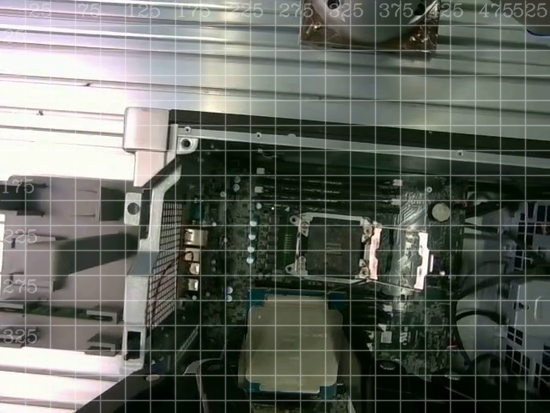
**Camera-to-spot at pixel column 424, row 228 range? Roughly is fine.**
The spot at pixel column 424, row 228 sits about 38 centimeters away.

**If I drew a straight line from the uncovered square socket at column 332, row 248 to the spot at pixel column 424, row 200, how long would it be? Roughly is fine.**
Roughly 12 centimeters in a straight line.

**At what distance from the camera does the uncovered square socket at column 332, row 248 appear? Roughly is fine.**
Somewhere near 38 centimeters.

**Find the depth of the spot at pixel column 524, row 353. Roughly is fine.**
Looks like 36 centimeters.

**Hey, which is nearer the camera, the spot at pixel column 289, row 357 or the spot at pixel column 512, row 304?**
The spot at pixel column 289, row 357 is nearer.

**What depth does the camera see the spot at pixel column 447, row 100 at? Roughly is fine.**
It's about 40 centimeters away.

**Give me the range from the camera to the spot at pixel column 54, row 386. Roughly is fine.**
Somewhere near 42 centimeters.

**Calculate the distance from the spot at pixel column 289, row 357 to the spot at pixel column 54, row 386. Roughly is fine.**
Somewhere around 41 centimeters.

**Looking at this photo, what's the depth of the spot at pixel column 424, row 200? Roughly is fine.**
Somewhere near 38 centimeters.

